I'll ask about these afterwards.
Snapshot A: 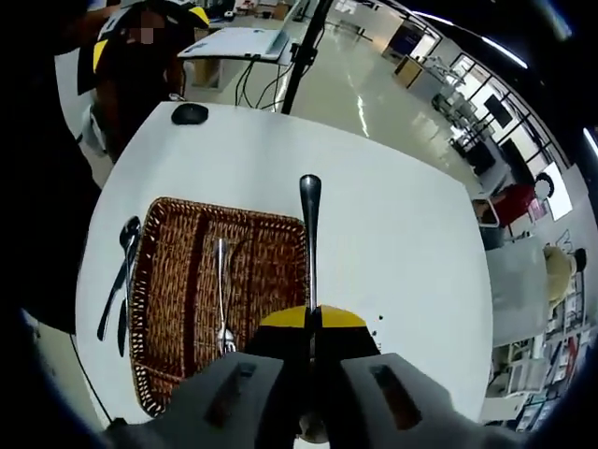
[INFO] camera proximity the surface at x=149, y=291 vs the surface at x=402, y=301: surface at x=149, y=291
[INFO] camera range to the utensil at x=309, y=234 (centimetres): 15.2
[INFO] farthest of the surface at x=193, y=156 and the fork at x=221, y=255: surface at x=193, y=156
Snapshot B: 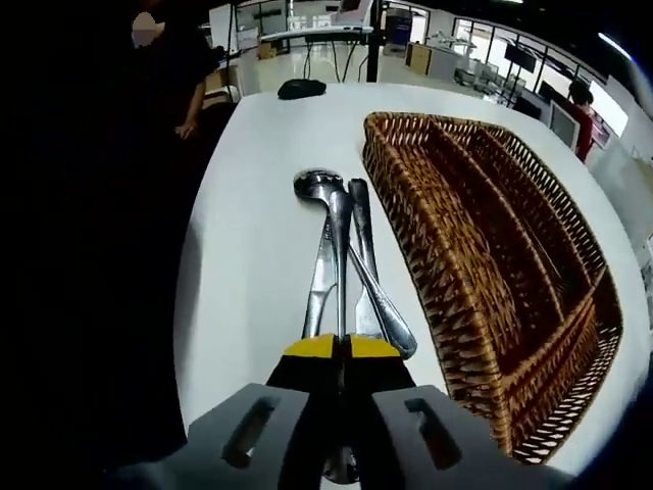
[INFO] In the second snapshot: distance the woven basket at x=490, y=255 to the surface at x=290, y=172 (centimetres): 21.7
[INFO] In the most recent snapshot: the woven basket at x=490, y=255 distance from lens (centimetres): 15.8
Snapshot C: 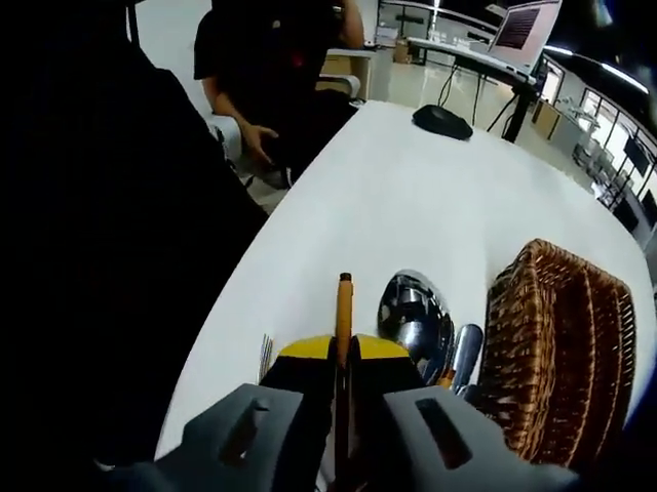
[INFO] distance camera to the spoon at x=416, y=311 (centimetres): 12.5
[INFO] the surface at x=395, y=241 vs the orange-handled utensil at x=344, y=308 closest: orange-handled utensil at x=344, y=308
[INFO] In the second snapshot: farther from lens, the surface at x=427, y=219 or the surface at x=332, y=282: surface at x=332, y=282
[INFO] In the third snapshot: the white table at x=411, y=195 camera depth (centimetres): 19.6
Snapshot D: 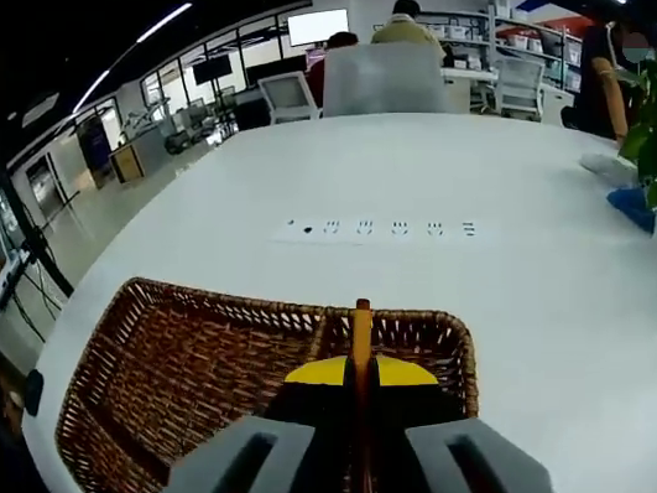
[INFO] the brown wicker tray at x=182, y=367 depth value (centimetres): 20.4
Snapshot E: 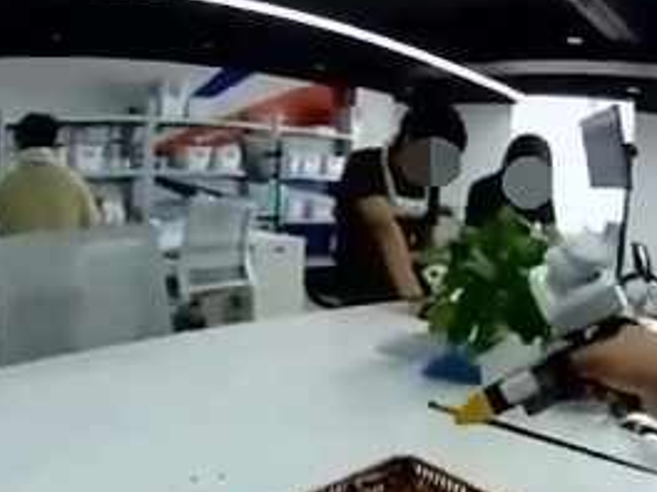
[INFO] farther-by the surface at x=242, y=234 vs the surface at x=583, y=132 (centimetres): 75.6
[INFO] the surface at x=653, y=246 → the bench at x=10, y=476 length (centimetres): 580.7
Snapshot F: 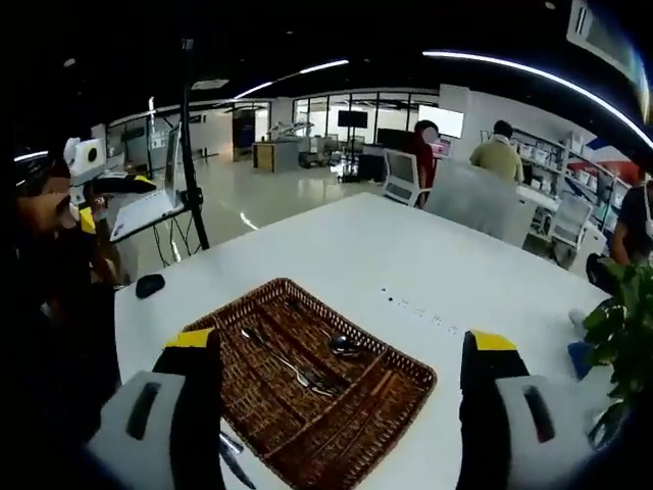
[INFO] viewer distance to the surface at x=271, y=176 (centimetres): 474.0
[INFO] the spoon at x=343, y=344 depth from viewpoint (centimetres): 33.4
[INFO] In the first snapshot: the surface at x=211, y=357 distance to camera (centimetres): 20.8
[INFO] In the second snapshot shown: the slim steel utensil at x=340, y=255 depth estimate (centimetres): 15.8
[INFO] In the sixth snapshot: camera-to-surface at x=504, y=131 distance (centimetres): 149.2
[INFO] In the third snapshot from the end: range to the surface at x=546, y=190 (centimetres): 31.7
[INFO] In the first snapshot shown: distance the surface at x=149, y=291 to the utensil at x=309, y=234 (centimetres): 27.4
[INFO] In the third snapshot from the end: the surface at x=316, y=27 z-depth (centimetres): 200.9
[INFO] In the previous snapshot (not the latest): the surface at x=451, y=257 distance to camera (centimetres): 96.4
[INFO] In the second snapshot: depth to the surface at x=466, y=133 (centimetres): 23.0
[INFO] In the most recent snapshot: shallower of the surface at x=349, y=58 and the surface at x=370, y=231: surface at x=370, y=231
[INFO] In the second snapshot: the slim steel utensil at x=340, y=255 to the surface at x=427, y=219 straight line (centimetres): 6.7
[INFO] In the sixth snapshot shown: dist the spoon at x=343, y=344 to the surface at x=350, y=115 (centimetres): 436.7
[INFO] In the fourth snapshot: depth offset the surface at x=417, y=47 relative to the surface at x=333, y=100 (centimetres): -21.8
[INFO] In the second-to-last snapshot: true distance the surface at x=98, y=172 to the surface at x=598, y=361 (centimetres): 466.6
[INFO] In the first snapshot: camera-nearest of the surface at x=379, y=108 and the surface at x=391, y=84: surface at x=379, y=108
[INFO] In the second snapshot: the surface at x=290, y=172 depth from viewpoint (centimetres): 22.1
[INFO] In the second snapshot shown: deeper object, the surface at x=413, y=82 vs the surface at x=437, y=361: surface at x=413, y=82
